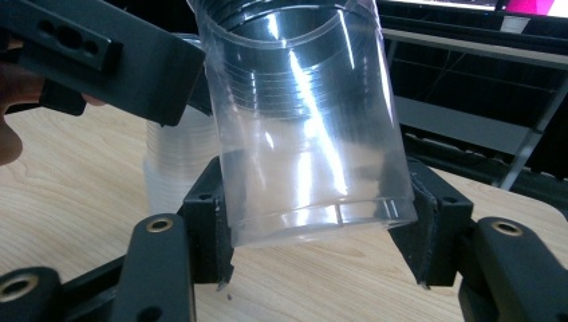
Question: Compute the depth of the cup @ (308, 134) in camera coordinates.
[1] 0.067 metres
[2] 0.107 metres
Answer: 1

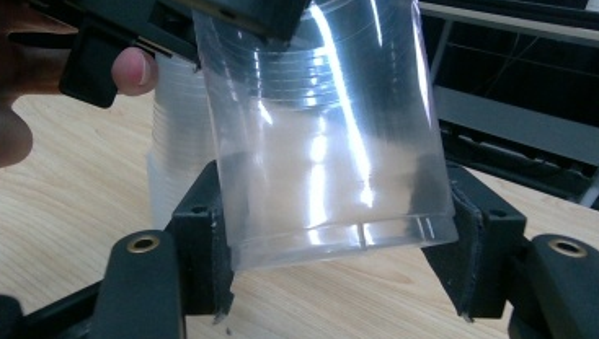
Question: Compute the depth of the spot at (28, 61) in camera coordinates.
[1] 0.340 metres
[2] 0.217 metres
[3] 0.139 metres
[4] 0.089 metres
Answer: 3

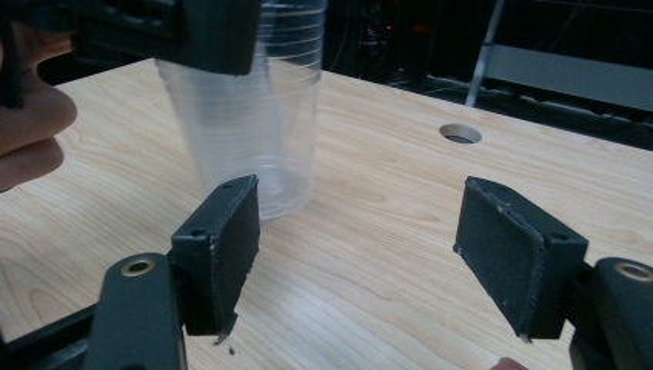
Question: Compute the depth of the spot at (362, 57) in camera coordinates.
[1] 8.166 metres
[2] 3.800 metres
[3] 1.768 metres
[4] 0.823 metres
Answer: 3

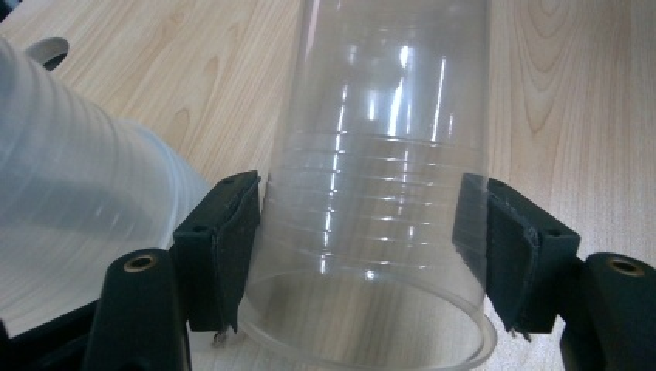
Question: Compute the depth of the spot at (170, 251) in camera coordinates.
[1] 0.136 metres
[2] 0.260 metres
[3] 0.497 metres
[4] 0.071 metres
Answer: 4

